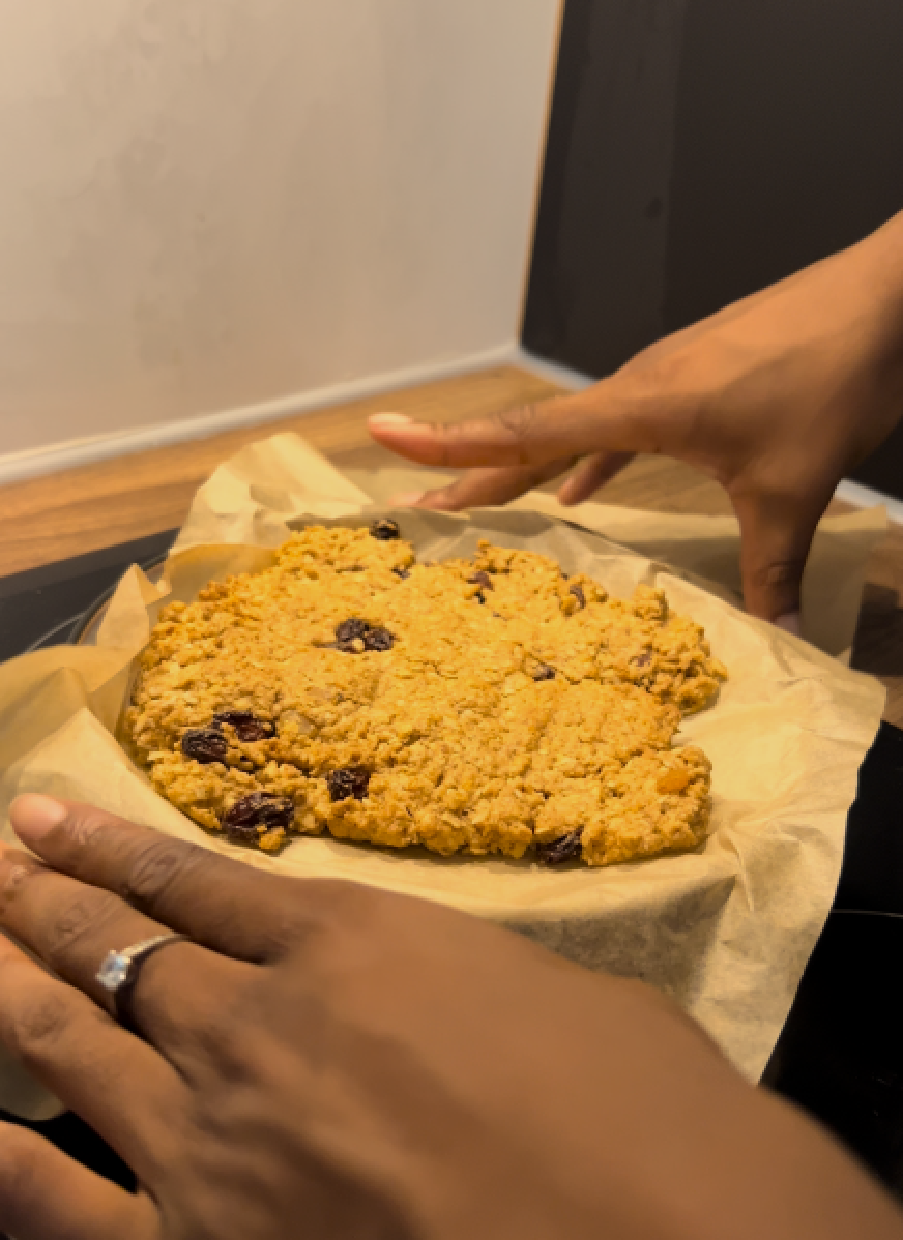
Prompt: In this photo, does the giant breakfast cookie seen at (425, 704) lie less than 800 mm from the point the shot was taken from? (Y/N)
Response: Y

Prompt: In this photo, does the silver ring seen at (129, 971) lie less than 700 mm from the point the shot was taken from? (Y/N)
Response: Y

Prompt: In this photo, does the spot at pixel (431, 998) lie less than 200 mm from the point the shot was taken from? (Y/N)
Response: N

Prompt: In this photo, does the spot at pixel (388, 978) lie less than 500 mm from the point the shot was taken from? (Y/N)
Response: Y

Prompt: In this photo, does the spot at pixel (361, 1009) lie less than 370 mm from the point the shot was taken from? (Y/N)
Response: Y

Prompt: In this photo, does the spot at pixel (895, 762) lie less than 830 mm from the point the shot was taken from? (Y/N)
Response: Y

